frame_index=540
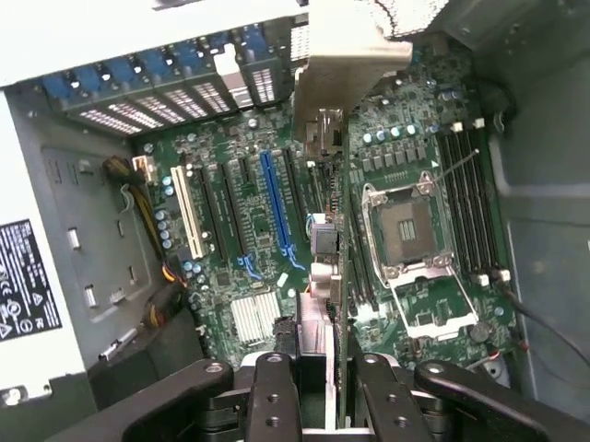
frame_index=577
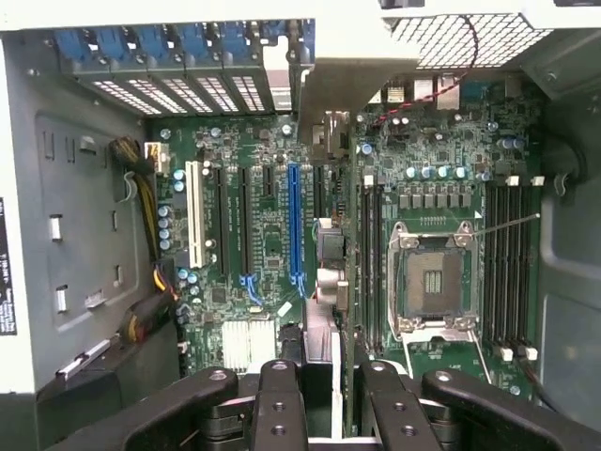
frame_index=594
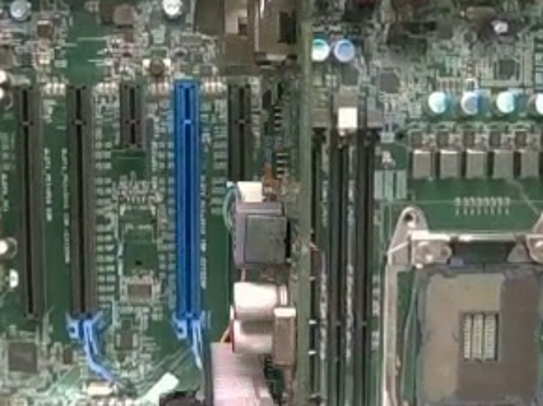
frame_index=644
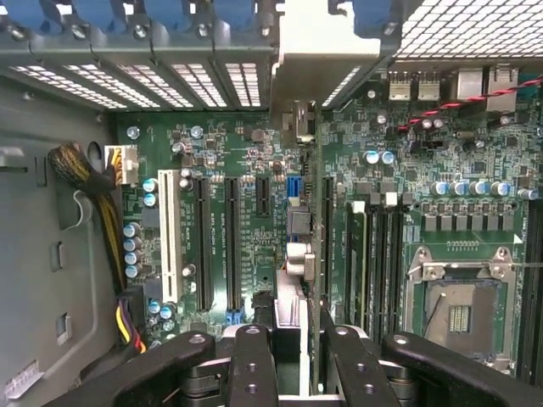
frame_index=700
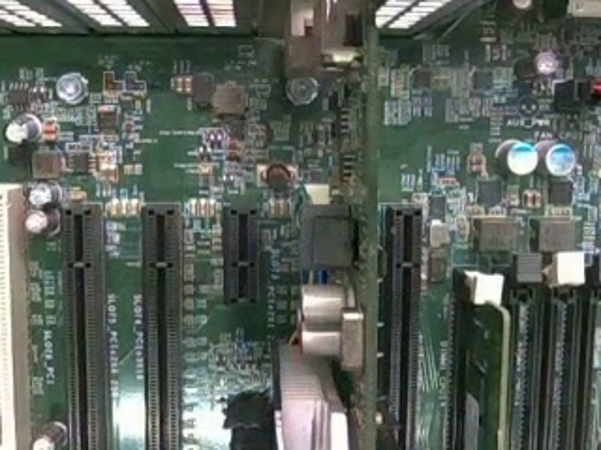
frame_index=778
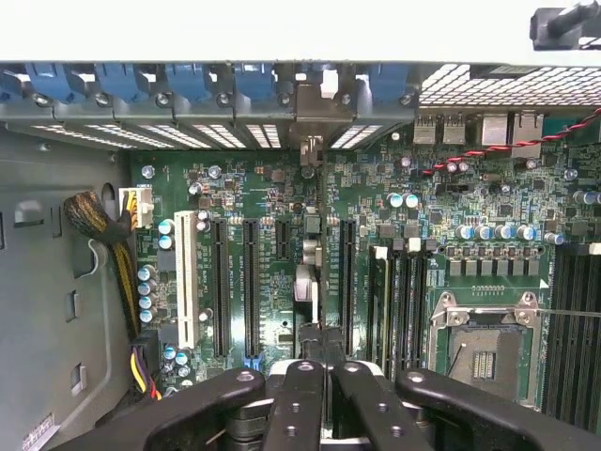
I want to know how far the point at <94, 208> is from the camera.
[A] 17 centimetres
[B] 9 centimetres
[A] 17 centimetres
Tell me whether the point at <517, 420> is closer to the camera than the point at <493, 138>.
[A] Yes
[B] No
[A] Yes
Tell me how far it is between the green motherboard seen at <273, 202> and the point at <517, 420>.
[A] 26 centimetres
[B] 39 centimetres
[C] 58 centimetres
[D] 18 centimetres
[D] 18 centimetres
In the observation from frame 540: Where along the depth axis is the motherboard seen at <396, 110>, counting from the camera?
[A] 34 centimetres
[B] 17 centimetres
[A] 34 centimetres
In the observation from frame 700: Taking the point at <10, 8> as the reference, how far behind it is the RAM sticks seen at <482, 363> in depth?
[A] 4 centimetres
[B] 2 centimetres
[A] 4 centimetres
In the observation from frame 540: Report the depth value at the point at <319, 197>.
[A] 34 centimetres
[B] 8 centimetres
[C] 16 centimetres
[A] 34 centimetres
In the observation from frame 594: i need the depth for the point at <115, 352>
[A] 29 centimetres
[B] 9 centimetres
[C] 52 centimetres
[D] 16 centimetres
[A] 29 centimetres
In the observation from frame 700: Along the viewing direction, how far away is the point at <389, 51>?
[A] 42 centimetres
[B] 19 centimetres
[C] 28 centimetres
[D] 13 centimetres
[B] 19 centimetres
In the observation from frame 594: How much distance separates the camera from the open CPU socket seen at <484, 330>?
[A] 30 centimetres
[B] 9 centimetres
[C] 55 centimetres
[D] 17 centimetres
[A] 30 centimetres
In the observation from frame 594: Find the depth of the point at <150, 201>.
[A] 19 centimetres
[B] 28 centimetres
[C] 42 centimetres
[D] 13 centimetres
[B] 28 centimetres
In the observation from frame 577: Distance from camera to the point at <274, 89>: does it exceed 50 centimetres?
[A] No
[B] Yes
[A] No
